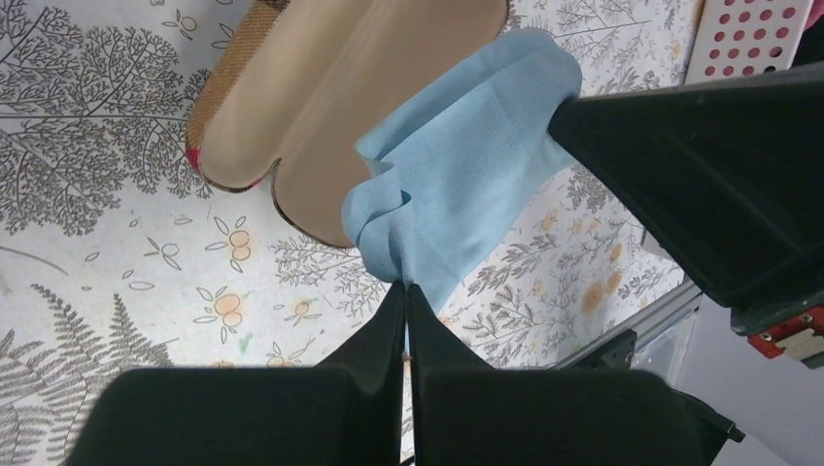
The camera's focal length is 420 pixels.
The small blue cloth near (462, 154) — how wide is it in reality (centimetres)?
6.0
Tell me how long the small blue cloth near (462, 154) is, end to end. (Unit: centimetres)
10.0
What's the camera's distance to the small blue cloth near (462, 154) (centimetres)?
14.3
